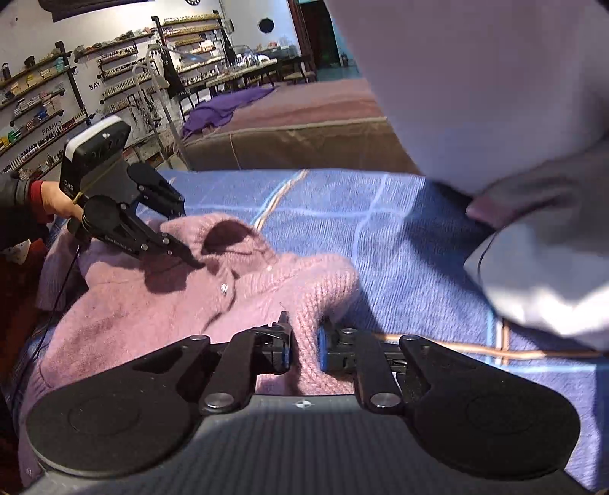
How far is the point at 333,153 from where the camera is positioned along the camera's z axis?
827 mm

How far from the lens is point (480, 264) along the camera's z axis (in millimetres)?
200

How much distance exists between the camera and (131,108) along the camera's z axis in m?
2.387

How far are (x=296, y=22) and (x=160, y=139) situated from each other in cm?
259.6

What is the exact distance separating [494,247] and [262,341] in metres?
0.193

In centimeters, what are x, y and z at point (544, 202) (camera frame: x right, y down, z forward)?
(19.4, -4.1, 17.3)

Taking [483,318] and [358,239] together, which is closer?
[483,318]

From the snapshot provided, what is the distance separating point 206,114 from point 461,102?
1.007 m

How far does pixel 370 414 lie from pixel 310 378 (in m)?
0.056

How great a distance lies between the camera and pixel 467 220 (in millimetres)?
255

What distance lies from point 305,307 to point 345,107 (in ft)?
2.601

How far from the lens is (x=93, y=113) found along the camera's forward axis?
198.9 centimetres

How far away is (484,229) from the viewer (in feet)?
0.783

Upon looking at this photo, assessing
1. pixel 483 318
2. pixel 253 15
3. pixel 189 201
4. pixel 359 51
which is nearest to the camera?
pixel 359 51

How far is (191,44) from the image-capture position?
289.1 centimetres

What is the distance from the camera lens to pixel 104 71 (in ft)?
6.371

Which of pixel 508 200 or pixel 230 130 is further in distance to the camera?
pixel 230 130

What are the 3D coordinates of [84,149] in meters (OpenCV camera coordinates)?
(-0.216, -0.098, 0.195)

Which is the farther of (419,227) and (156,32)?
(156,32)

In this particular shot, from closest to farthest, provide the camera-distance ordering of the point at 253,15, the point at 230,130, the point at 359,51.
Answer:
the point at 359,51
the point at 230,130
the point at 253,15

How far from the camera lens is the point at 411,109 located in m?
0.169

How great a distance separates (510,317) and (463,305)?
0.141ft

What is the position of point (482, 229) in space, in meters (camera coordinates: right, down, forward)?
(0.168, -0.021, 0.239)
